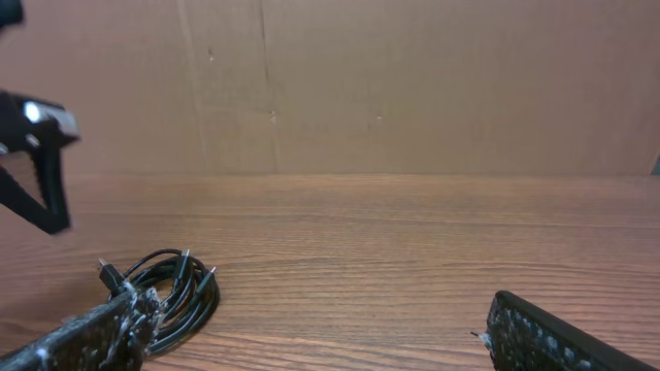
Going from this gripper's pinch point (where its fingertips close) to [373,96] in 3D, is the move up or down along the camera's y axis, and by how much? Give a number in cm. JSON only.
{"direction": "up", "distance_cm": 18.3}

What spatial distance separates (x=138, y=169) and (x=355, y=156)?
0.437m

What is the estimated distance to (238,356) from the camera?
0.294 metres

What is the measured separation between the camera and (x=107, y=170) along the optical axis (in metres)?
0.684

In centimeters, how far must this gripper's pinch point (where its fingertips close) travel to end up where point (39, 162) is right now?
24.2

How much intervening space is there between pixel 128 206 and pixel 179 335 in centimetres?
36.3

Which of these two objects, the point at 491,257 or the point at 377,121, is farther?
the point at 377,121

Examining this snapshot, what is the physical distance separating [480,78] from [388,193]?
0.235 metres

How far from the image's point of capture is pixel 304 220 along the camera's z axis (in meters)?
0.497

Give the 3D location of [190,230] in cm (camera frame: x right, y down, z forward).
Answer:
(-20.2, 6.8, 49.3)

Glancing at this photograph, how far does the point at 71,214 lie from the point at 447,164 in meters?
0.659

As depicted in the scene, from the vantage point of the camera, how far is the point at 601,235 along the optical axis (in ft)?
1.344

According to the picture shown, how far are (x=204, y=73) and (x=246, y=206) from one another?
0.805ft

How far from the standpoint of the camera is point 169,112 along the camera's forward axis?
61.8cm

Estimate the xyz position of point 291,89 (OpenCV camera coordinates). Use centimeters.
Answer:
(-6.2, -16.3, 57.7)

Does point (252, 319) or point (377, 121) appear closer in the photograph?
point (252, 319)

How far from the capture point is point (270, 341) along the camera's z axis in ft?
1.005

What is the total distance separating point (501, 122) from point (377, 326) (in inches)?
16.63

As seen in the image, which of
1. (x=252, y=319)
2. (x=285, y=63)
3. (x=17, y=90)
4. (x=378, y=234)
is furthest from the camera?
(x=17, y=90)

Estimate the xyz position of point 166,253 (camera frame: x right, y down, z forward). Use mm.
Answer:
(-207, 89, 430)

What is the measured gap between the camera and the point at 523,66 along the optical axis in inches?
20.51

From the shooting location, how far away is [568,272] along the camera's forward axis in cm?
35.7

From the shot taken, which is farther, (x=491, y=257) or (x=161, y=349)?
(x=491, y=257)

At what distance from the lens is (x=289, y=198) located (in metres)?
0.563

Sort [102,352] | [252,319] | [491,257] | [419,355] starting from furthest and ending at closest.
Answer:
[491,257]
[252,319]
[419,355]
[102,352]

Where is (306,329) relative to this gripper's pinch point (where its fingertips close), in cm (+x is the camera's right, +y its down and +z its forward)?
(-1.9, 10.2, 22.1)

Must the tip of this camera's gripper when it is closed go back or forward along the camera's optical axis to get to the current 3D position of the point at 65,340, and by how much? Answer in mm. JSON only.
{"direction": "back", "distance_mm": 31}
